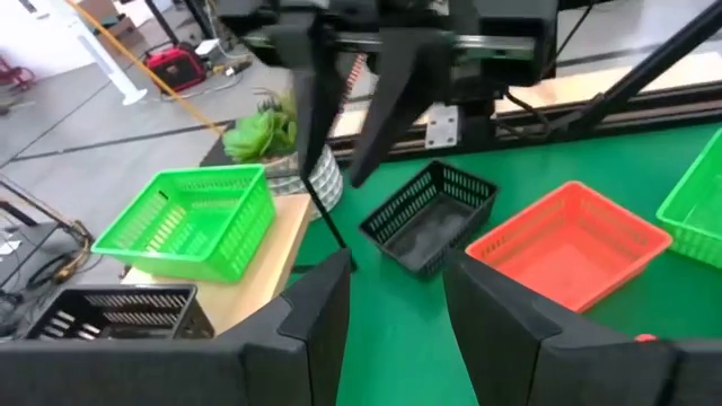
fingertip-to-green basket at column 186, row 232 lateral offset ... 21 cm to the left
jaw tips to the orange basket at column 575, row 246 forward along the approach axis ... 28 cm
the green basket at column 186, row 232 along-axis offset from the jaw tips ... 27 cm
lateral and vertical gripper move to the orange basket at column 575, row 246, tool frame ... 23 cm to the right, then 13 cm down
